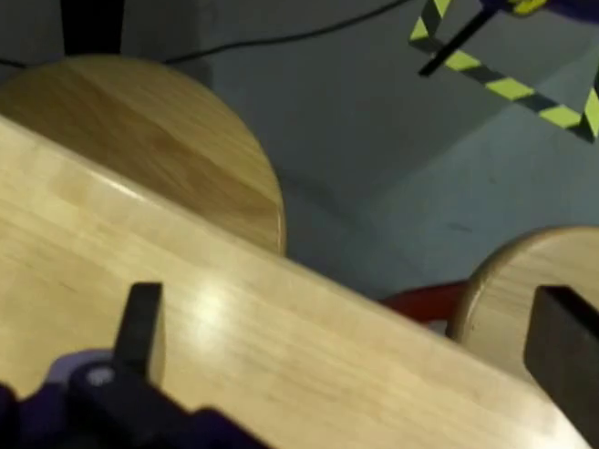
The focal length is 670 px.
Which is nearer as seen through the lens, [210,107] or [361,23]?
[210,107]

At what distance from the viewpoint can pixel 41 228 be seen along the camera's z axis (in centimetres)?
25.9

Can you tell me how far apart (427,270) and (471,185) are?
0.230m

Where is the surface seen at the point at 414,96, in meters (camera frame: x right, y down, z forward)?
(0.257, -0.291, 1.561)

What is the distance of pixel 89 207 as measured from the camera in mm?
267

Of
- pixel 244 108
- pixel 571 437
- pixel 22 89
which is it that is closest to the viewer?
pixel 571 437

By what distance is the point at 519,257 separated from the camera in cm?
72.6

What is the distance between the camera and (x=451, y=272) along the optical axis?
1498 mm

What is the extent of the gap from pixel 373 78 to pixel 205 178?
96.3 centimetres

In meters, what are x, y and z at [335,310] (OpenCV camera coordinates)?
(0.015, 0.036, 0.285)

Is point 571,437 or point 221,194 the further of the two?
point 221,194

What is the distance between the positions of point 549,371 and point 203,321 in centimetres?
14.5

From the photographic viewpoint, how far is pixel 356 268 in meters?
1.433

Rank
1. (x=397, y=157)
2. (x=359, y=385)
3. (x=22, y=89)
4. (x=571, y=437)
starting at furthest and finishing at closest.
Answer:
(x=397, y=157)
(x=22, y=89)
(x=571, y=437)
(x=359, y=385)

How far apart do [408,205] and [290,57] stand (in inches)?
16.33

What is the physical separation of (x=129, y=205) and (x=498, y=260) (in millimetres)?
538

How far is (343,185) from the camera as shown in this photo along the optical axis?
1.460 meters

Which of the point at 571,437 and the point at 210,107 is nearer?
the point at 571,437

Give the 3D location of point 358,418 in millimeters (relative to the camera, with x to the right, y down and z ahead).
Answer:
(24, 79, 276)

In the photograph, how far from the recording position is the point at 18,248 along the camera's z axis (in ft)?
0.835

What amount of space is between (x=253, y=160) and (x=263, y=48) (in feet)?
2.803

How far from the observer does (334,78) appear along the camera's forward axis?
1.502 m

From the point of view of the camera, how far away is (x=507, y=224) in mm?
1562
